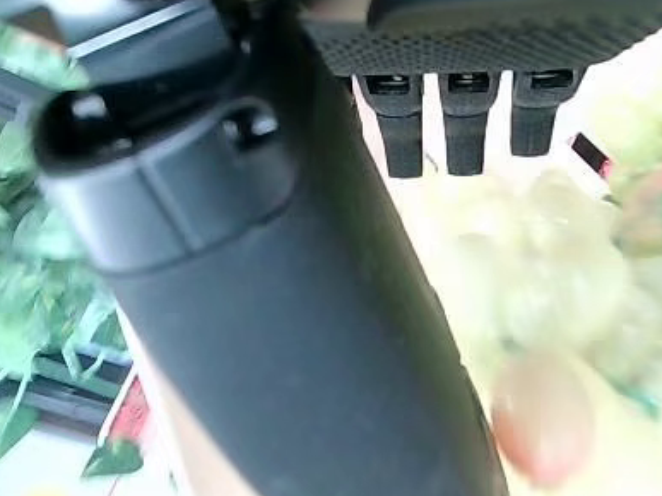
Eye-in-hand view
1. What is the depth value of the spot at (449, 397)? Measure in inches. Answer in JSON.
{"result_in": 3.1}
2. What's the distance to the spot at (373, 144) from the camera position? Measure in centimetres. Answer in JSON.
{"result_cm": 15.6}
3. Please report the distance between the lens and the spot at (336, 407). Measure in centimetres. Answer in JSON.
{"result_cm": 7.0}
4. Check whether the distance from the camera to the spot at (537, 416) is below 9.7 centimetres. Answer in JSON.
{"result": false}
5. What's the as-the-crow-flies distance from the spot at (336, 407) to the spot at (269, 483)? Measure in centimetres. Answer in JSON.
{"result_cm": 1.6}
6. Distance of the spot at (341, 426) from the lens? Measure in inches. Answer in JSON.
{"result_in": 2.8}
